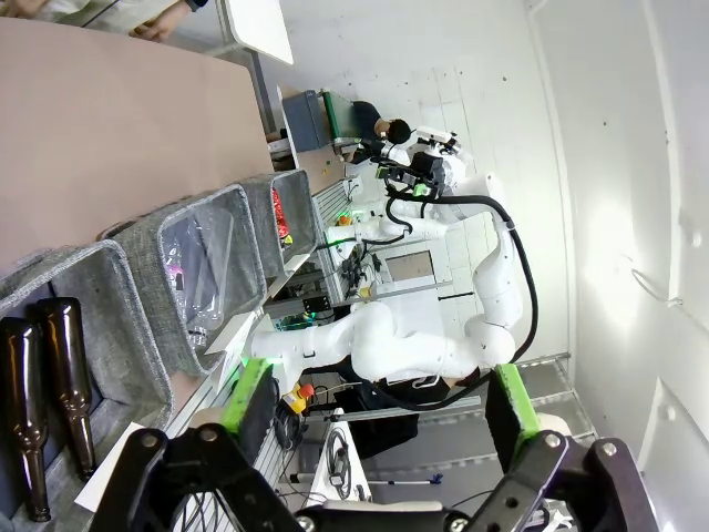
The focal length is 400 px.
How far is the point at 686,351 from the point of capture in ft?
5.422

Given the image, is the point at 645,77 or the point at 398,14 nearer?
the point at 645,77

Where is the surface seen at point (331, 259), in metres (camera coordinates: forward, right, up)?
(2.180, -0.123, 0.066)

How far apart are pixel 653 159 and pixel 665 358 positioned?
1195 millimetres

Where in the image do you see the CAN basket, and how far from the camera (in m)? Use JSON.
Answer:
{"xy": [297, 188], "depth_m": 1.070}

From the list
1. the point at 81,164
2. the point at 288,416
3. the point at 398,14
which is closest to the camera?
the point at 81,164

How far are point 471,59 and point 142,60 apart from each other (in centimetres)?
339.2

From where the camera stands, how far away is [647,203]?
1.933m

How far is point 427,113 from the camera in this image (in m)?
3.447

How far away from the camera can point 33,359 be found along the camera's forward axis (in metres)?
0.272

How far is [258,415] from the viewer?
0.125m

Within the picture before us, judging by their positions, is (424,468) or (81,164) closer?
(81,164)

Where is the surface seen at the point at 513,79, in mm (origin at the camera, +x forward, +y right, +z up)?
(3182, 1452, 1758)

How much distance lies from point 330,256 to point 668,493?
269.0cm

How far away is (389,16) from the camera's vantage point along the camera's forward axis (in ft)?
10.477

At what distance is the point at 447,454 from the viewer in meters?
3.123

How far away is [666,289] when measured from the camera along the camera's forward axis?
1.851m

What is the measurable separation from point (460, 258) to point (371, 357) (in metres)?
2.992
